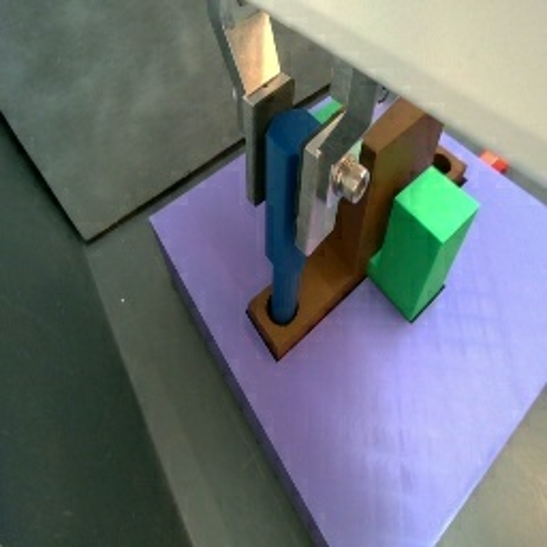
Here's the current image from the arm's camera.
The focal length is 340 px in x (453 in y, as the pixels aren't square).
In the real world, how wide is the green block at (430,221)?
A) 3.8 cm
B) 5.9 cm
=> A)
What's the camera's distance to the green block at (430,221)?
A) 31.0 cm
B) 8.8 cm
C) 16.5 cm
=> C)
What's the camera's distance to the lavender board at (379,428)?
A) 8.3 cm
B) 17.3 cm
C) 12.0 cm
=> B)
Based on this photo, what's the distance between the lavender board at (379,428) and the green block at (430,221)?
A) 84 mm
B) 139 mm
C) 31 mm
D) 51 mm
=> A)
